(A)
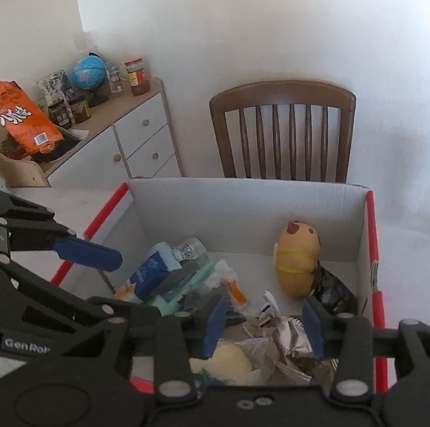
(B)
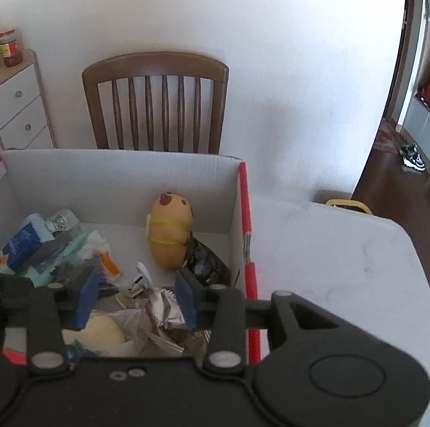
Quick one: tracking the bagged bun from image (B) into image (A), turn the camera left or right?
right

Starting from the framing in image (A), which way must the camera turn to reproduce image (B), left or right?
right

